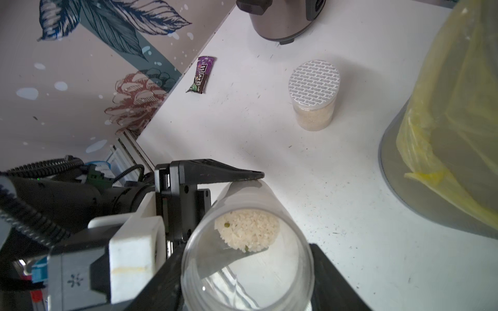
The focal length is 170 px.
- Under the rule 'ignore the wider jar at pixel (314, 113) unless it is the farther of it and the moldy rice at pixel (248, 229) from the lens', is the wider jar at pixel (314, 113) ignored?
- No
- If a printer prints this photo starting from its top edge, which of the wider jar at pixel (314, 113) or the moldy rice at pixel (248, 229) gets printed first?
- The wider jar
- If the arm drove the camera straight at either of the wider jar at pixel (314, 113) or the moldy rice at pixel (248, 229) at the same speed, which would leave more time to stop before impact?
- The wider jar
